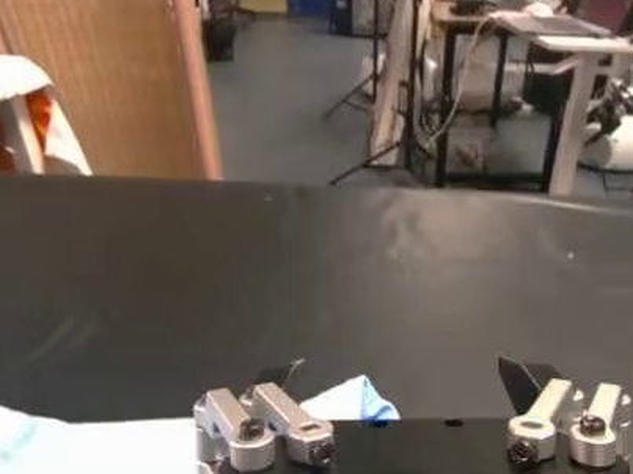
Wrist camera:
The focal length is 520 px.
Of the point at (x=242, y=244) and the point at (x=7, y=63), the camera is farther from the point at (x=7, y=63).
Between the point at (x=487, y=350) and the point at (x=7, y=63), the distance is 1.2 m.
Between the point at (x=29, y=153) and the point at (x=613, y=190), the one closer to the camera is the point at (x=29, y=153).
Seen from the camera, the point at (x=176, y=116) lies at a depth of 1.9 m.
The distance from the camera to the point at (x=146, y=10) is 1.7 m.
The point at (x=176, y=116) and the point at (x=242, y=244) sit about 1.6 m from each other.
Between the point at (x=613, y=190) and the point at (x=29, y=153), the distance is 2.3 m.
